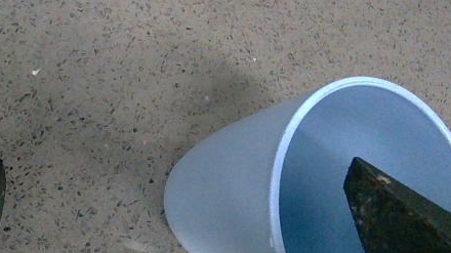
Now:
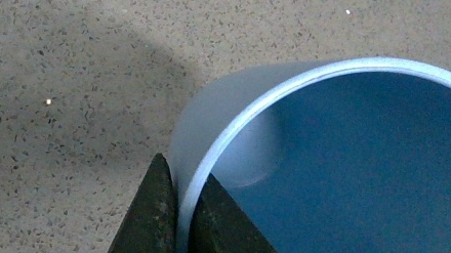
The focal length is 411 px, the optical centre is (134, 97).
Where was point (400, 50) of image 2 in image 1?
out of view
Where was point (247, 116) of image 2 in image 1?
moved
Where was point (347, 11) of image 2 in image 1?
out of view
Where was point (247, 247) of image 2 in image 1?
on the gripper
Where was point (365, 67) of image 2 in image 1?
moved
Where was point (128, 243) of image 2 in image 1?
on the gripper
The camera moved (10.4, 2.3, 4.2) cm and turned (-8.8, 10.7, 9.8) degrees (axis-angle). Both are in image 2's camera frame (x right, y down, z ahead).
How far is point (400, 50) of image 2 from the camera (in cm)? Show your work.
Same point in image 1: out of view, so can't triangulate
Depth ≈ 36.4 cm
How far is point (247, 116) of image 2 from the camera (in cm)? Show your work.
Same point in image 1: it moved, so can't triangulate
Depth ≈ 7.5 cm
